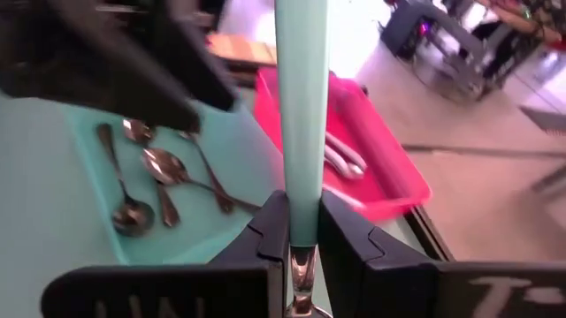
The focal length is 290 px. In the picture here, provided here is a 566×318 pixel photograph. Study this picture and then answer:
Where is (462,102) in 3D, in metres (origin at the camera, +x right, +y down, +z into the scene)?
(1.874, -0.585, 2.969)

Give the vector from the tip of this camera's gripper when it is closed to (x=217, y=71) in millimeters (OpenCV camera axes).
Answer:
(-42, -61, 32)

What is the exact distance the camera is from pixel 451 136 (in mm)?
2430

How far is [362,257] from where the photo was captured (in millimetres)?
64

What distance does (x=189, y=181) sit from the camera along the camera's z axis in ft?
1.13

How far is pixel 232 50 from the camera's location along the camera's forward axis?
561mm

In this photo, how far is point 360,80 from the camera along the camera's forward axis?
2566mm

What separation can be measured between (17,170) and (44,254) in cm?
10.0

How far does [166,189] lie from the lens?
0.33 meters

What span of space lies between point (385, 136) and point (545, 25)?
3129mm

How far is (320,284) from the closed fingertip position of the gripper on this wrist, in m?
0.24

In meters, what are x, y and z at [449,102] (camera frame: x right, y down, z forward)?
(1.678, -0.565, 2.872)

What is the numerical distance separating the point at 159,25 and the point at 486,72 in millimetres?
3626

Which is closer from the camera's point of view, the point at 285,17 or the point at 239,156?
the point at 285,17

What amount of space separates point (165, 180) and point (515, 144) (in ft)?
10.98

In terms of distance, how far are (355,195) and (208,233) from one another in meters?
0.22

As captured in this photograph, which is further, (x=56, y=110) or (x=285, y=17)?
(x=56, y=110)

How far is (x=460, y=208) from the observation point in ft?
6.07

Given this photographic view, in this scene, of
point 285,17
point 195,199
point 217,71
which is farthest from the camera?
point 195,199

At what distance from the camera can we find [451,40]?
300.1cm

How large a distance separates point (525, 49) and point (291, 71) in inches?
143.59

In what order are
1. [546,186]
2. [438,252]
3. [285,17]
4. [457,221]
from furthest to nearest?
[546,186] → [457,221] → [438,252] → [285,17]

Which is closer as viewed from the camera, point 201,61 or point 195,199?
point 201,61

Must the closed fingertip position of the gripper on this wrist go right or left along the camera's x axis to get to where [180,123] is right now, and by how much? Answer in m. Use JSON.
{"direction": "left", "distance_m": 0.052}

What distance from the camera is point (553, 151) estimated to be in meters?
2.87

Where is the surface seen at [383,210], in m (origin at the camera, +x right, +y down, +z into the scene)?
(0.123, 0.063, 0.350)

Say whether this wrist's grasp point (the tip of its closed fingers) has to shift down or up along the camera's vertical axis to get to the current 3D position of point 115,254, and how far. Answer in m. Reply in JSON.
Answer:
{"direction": "down", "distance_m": 0.072}
